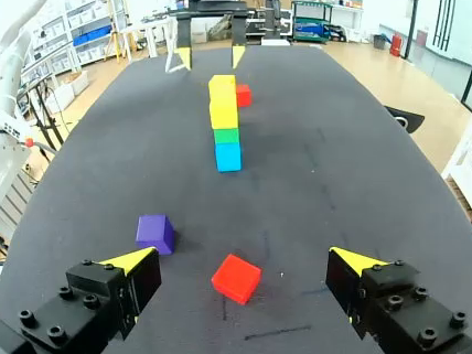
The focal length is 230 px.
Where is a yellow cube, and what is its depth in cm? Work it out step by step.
Pixel: (224, 110)
Edge pixels: (223, 99), (224, 128)
Apparent size = sqrt((224 - 223)^2 + (128 - 99)^2) = 29 px
Real size: about 3.3 cm
Distance = focal length * real size / apparent size = 230 * 3.3 / 29 = 26.2 cm
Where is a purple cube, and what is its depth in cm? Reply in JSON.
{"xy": [154, 232], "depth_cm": 20.2}
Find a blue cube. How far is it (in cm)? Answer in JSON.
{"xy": [228, 160], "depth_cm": 29.1}
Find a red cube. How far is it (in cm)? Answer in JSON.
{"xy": [236, 279], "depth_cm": 17.2}
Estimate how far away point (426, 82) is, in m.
2.621
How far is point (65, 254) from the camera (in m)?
0.204
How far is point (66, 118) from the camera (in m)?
2.122
